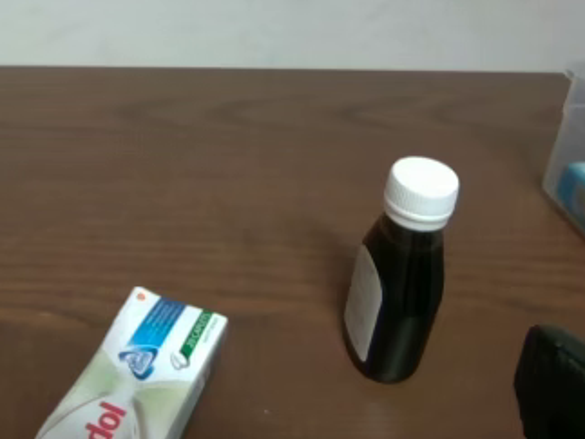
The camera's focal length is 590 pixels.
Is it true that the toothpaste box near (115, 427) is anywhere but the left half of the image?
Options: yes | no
no
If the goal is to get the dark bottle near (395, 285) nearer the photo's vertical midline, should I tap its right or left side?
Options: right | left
right
